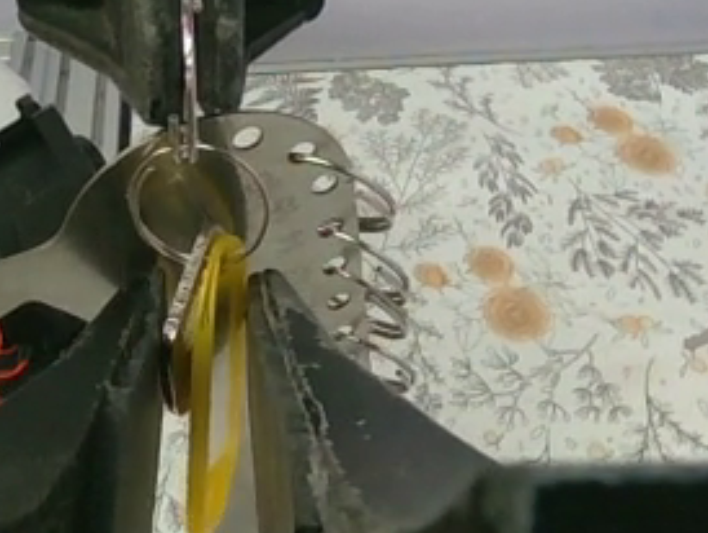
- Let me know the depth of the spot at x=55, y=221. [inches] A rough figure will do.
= 19
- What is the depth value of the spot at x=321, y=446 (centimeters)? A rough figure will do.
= 9
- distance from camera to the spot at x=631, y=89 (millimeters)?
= 777
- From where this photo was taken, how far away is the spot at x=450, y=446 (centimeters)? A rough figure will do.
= 9
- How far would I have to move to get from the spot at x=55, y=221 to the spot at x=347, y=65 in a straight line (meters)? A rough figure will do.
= 0.36
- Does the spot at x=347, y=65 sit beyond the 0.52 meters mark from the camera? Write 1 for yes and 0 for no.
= 1
